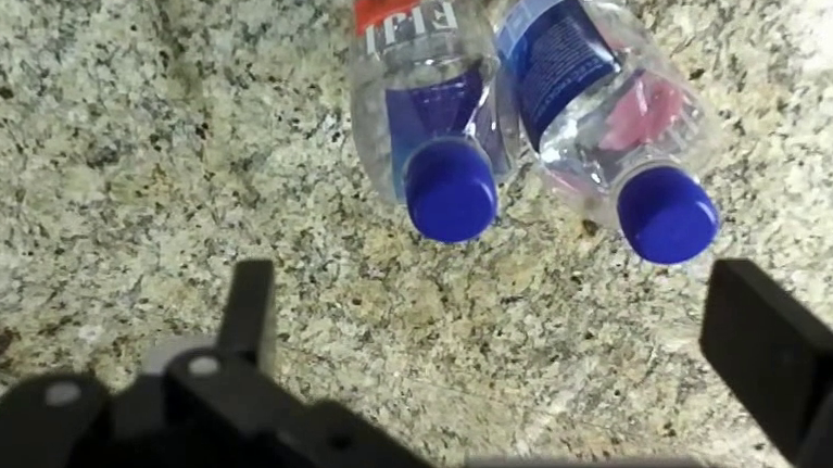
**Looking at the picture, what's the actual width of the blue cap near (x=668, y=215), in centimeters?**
3 cm

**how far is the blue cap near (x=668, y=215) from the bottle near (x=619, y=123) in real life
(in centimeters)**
4 cm

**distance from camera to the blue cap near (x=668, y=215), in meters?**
0.27 m

